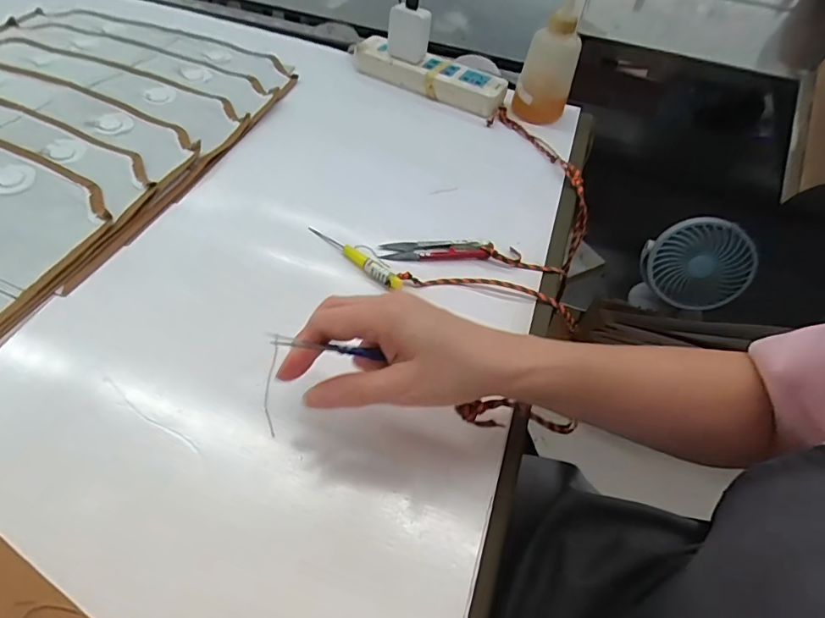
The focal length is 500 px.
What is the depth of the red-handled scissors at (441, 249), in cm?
45.1
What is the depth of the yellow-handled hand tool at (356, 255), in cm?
44.0
